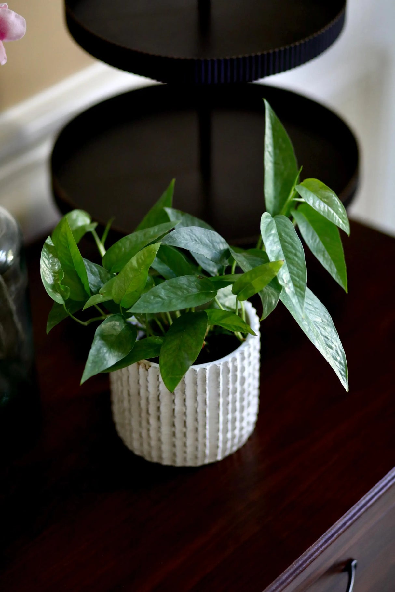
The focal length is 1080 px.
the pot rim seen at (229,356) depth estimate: 36.6 inches.
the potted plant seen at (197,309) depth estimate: 37.6 inches.
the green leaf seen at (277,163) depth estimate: 37.7 inches.
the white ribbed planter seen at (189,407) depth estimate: 37.1 inches.
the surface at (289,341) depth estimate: 45.4 inches.
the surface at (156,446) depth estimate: 38.8 inches.
